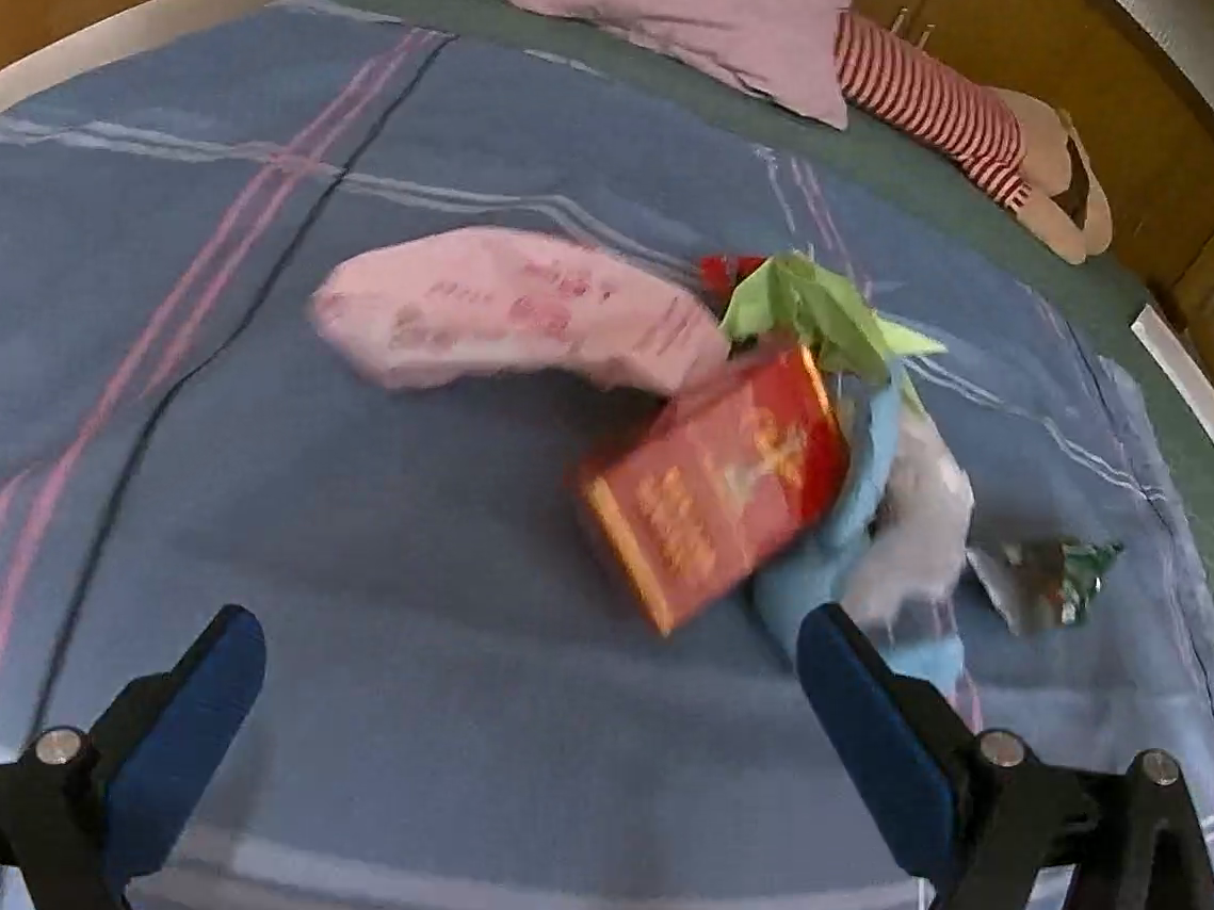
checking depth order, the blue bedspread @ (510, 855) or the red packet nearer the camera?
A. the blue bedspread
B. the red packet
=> A. the blue bedspread
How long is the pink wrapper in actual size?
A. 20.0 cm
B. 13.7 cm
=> B. 13.7 cm
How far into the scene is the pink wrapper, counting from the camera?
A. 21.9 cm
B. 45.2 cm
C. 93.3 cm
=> A. 21.9 cm
